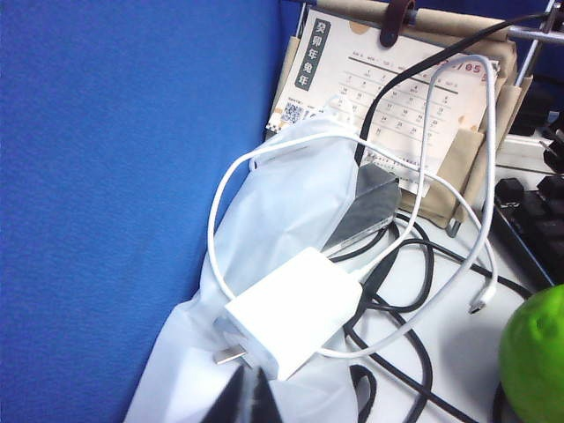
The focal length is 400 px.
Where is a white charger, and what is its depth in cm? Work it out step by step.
Pixel: (291, 309)
Opposite edges: (272, 272), (326, 341)
Span in the image = sqrt((326 - 272)^2 + (341 - 272)^2) = 88 px
Real span: about 4.8 cm
Distance from the camera = focal length * real span / span in the image = 400 * 4.8 / 88 = 21.8 cm
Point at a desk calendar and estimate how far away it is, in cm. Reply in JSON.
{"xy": [415, 96], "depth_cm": 32.7}
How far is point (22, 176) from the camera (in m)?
0.12
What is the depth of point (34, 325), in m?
0.14
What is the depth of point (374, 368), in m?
0.23
